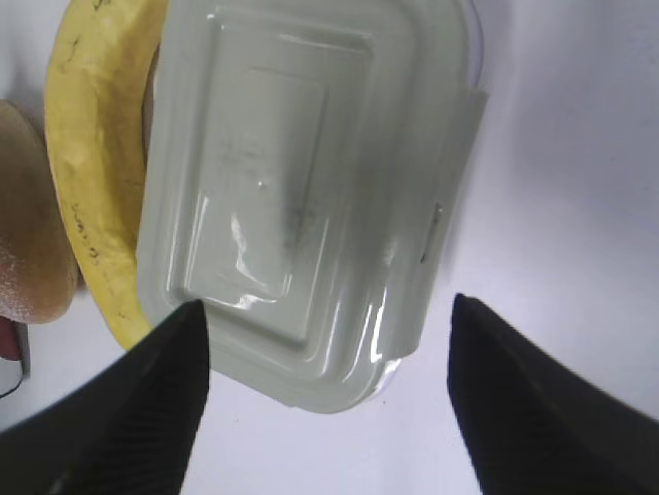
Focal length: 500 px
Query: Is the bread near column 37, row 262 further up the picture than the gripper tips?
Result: yes
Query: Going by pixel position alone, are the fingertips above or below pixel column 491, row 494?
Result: above
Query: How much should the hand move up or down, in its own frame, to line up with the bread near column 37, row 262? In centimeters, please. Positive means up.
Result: -4.2
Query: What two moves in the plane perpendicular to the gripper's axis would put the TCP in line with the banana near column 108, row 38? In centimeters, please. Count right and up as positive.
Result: -8.8, 5.7
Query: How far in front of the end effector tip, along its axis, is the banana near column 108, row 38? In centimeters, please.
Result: 12.7
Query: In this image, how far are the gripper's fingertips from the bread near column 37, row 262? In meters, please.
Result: 0.186
